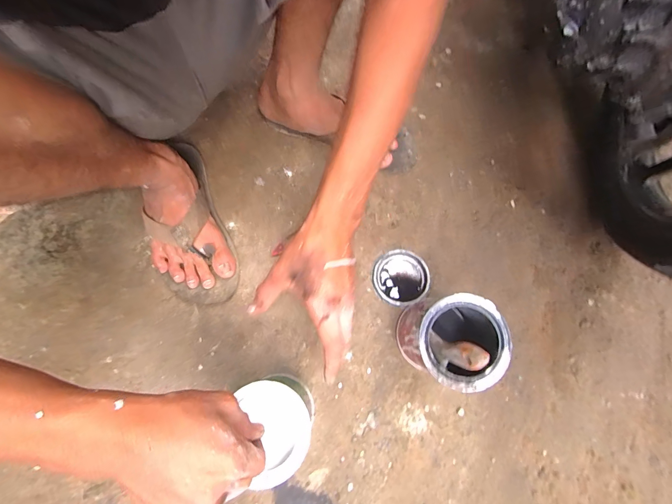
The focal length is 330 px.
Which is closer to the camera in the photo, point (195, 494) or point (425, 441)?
point (195, 494)

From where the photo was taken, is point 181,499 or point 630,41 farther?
point 630,41

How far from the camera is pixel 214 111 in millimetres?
601

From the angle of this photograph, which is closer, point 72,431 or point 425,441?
point 72,431

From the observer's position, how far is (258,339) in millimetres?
494

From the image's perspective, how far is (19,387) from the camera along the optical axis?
0.22m

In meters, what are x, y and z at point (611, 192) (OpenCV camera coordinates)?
(0.446, -0.097, 0.528)

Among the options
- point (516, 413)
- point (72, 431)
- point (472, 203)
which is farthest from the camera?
point (472, 203)

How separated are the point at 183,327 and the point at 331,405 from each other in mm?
251

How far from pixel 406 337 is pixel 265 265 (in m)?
0.24

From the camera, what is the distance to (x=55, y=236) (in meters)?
0.53

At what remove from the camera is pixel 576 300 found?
1.715 feet

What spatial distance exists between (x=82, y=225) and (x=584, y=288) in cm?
82.3

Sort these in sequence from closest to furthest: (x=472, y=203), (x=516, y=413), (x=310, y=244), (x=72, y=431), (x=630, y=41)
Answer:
(x=72, y=431)
(x=310, y=244)
(x=630, y=41)
(x=516, y=413)
(x=472, y=203)

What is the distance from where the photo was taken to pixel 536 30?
68.4 cm

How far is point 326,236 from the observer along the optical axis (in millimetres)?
332

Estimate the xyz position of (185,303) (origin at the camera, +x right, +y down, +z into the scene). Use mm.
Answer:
(-234, 80, 503)

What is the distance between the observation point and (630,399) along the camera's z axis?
0.47 metres

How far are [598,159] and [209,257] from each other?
669 mm

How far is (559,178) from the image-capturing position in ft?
1.93

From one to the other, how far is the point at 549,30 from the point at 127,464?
2.123 ft

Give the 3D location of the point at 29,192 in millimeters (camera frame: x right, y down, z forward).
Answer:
(-233, -46, 247)

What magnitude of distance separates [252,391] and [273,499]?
19.1 cm
